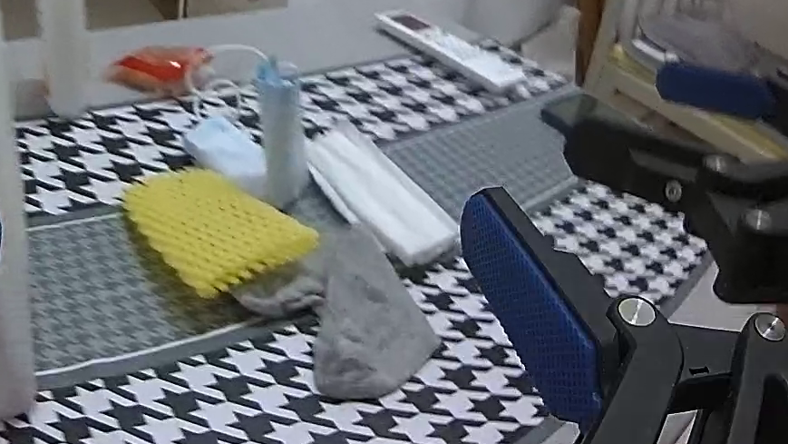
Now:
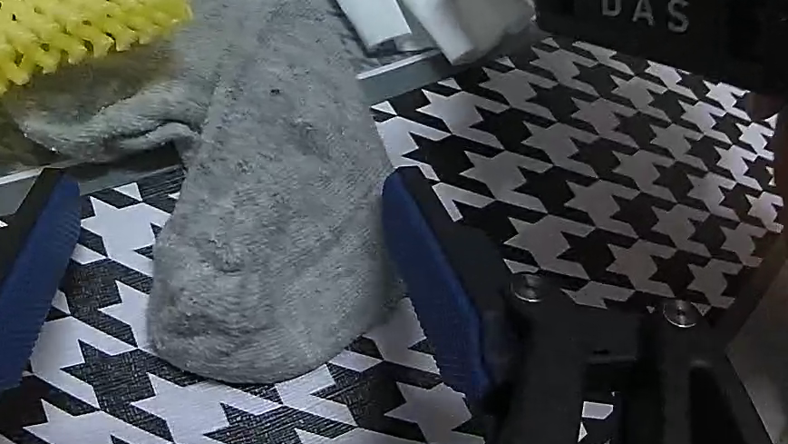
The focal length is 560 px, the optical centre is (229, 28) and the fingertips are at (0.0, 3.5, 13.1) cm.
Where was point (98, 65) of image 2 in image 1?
[271, 270]
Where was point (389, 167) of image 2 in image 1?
[415, 305]
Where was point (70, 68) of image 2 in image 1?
[259, 272]
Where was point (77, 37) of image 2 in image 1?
[273, 256]
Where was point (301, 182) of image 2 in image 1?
[375, 312]
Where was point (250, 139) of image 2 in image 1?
[348, 298]
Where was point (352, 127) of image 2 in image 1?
[395, 289]
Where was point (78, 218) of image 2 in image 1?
[269, 342]
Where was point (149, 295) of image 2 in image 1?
[313, 368]
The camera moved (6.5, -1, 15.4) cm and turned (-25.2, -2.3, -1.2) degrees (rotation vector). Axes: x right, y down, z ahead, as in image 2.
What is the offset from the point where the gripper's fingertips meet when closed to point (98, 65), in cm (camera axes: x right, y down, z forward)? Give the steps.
In image 1: (271, 270)
Lens distortion: significant, but it mostly cancels in the depth
With the camera's turn undone = (271, 270) rotated by (25.2, 2.3, 1.2) degrees = (287, 11)
Shift in x = 287 − 98 = 189 px
Pixels from centre = 287 − 229 = 58 px
Depth = (focal length × move right − pixels from centre × move ahead) ÷ shift = (560 × 6.5 − 58 × 15.4) ÷ 189 = (3640 − 893.2) ÷ 189 = 2746.8 ÷ 189 = 14.5 cm
Right of the camera = (x − centre x) × depth ÷ focal length = (98 − 229) × 14.5 ÷ 560 = -3.4 cm
Down from the camera = (y − centre y) × depth ÷ focal length = (65 − 28) × 14.5 ÷ 560 = 1.0 cm
Offset = (right, down, depth) − fingertips = (-3.4, 1.0, 14.5) − (0.0, 3.5, 13.1) = (-3.4, -2.5, 1.4) cm
Between the fingers? no
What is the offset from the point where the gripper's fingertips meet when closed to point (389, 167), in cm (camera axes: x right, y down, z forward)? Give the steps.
In image 1: (415, 305)
Lens distortion: too large to triangulate
Estimated depth ≈ 13.1 cm
Right of the camera ≈ 3.9 cm
Down from the camera ≈ 3.4 cm
Offset = (right, down, depth) − fingertips = (3.9, 3.4, 13.1) − (0.0, 3.5, 13.1) = (3.9, -0.1, 0.0) cm
Between the fingers? maybe
